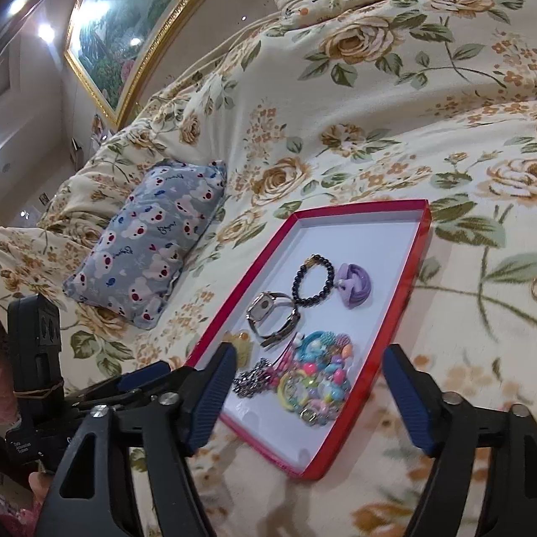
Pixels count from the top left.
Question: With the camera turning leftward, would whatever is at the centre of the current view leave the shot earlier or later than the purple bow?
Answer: later

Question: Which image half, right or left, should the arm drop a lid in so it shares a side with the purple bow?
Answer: right

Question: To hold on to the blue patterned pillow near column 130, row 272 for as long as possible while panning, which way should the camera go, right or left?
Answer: left

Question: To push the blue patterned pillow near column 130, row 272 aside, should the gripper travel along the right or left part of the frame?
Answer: left

